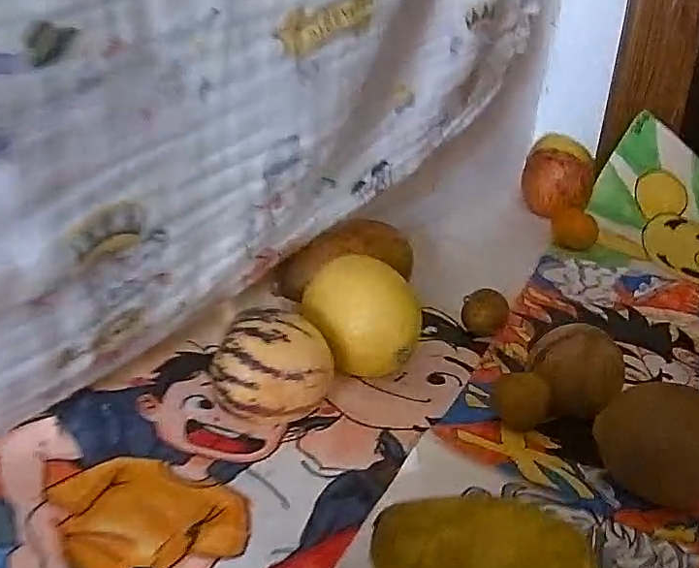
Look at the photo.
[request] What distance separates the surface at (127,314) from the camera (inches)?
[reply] 10.7in
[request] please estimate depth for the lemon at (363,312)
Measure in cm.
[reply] 33.1cm
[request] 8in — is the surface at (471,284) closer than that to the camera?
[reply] nope
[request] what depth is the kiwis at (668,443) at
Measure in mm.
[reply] 271mm
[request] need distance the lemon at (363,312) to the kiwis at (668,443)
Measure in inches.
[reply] 5.8in
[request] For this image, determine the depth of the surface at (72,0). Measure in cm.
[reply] 20.1cm
